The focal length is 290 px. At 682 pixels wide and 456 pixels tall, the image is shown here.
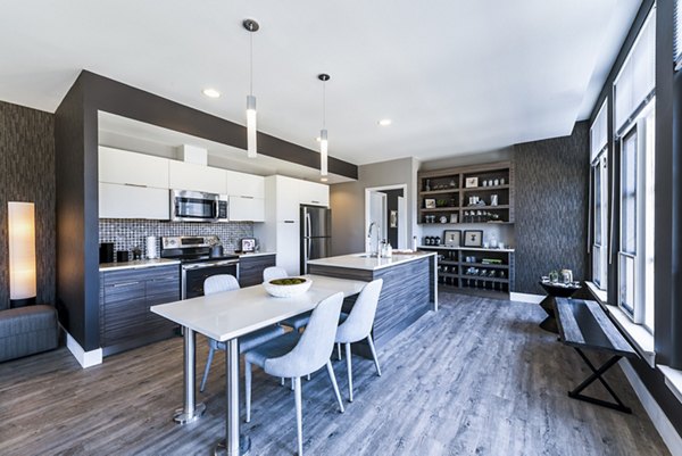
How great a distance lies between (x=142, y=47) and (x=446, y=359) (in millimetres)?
3786

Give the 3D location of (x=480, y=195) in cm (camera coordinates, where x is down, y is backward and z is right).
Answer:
(-65, -572, 274)

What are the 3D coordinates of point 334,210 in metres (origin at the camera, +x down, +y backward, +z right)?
(-0.40, -6.79, -0.15)

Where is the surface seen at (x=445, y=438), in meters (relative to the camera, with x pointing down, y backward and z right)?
(1.30, -1.79, 0.64)

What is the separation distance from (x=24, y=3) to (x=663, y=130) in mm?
4027

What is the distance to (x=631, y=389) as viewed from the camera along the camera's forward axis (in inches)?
91.5

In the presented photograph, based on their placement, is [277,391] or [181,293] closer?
[277,391]

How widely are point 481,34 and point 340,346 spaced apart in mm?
2956

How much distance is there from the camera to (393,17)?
198cm

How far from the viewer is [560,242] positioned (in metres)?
4.68

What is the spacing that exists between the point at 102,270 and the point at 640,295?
15.2 ft

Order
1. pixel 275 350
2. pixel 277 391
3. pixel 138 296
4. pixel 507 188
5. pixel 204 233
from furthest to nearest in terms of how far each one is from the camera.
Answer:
pixel 507 188, pixel 204 233, pixel 138 296, pixel 277 391, pixel 275 350

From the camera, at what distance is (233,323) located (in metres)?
1.56

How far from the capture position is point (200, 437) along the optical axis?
70.7 inches

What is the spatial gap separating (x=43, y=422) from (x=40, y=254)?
7.70 feet

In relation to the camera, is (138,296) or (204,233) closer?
(138,296)

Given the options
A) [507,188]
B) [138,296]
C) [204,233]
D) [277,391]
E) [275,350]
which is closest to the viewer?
[275,350]

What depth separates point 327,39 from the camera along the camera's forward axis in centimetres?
219

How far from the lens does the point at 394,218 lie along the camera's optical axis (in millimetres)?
7320

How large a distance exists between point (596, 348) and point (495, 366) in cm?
92

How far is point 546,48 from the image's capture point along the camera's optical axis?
7.63 feet

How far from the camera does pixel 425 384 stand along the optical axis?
239cm
